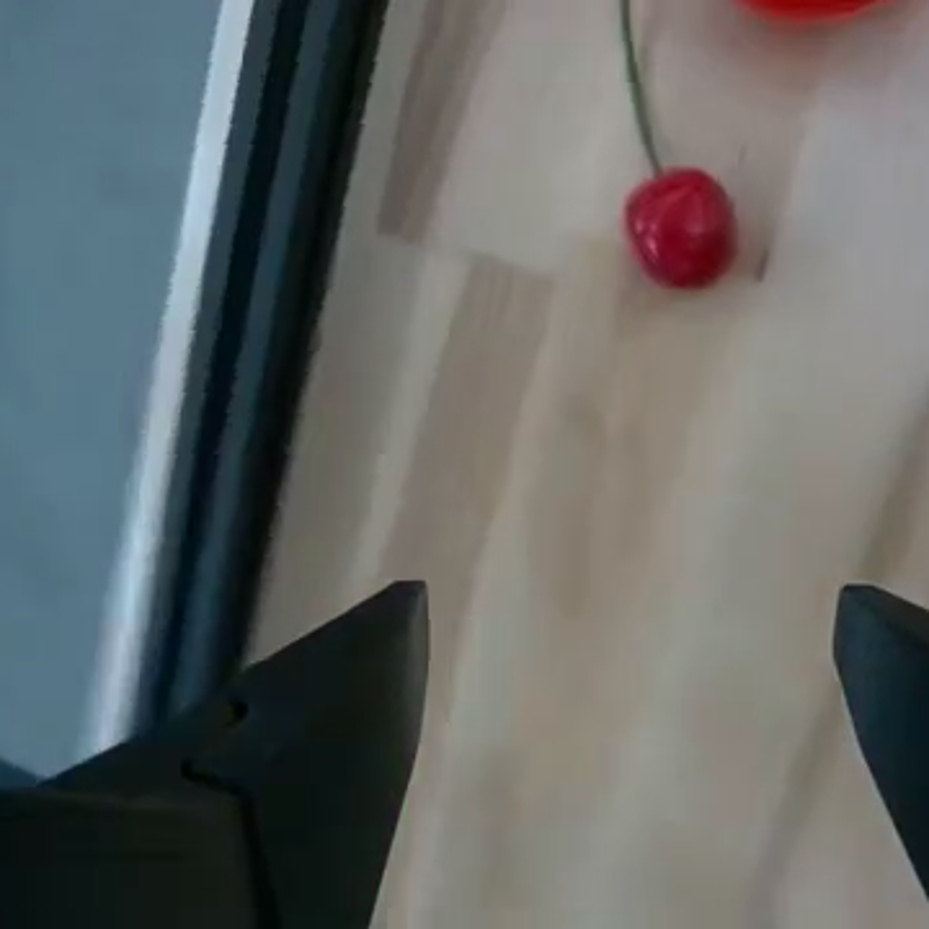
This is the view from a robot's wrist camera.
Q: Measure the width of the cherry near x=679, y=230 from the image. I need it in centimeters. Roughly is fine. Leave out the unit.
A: 2
